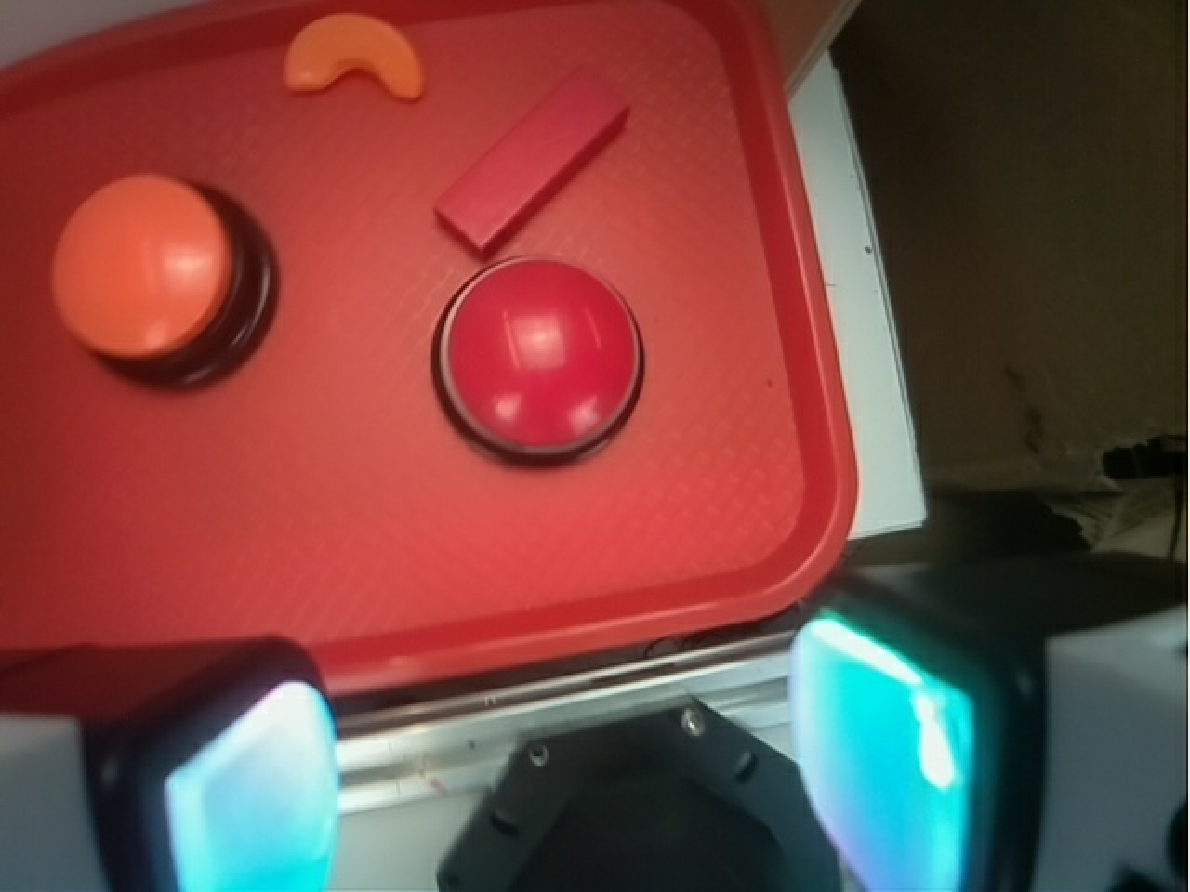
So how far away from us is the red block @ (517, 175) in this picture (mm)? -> The depth is 254 millimetres.
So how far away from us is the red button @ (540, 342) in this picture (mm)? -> The depth is 230 millimetres.
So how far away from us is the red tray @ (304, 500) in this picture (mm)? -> The depth is 255 millimetres.
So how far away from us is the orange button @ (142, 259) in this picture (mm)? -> The depth is 221 millimetres.
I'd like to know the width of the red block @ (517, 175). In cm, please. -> My estimate is 3.1 centimetres.
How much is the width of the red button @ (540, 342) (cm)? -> Probably around 8.0 centimetres.
